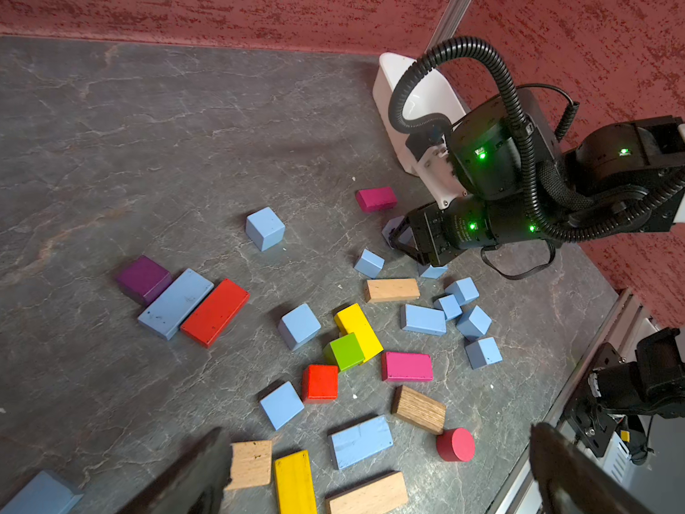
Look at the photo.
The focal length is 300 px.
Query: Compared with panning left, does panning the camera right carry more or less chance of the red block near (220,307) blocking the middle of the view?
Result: less
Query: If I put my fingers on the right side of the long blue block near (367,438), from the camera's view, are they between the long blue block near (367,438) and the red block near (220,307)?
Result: no
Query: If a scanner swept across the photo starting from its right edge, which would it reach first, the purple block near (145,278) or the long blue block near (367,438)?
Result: the long blue block
